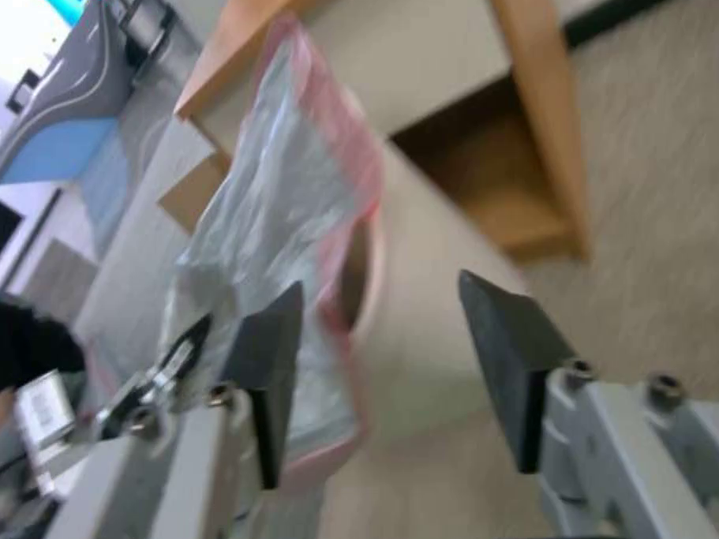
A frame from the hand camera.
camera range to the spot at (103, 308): 192 centimetres
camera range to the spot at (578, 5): 68 centimetres
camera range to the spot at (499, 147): 64 centimetres
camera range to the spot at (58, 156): 440 centimetres
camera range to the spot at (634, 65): 64 centimetres
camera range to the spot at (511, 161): 62 centimetres
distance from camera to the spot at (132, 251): 199 centimetres
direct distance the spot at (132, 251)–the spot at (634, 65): 213 centimetres
